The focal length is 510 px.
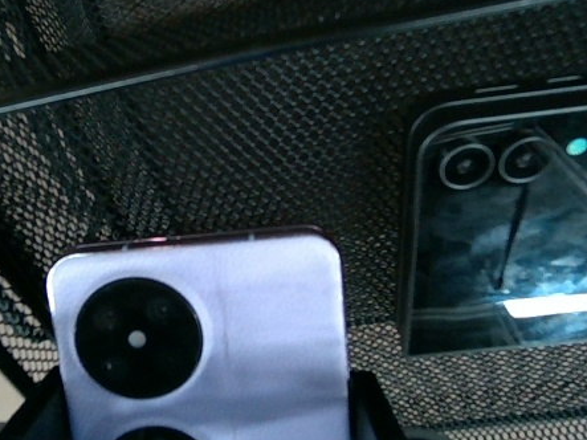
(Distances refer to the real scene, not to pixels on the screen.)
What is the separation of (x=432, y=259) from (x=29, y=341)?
124 mm

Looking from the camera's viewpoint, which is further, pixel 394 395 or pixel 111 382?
pixel 394 395

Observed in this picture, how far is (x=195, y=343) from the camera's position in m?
0.13

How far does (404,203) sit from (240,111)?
13.5cm

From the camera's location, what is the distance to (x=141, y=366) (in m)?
0.13

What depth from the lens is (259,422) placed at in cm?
13.5

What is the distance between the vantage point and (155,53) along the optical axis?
0.283 feet

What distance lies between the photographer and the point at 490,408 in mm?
231

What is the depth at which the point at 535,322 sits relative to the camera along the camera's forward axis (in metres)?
0.17

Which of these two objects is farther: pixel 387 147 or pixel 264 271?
pixel 387 147

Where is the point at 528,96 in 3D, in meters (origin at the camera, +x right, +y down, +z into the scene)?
(0.056, -0.030, 0.125)

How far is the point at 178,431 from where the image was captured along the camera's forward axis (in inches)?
5.27

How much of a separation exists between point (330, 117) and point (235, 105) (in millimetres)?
49

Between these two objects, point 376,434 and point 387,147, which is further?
point 387,147

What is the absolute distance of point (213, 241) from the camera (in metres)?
0.12

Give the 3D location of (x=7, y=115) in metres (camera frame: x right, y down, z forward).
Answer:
(-0.051, -0.019, 0.087)

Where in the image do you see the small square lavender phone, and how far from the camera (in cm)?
[202, 370], 13.1 cm
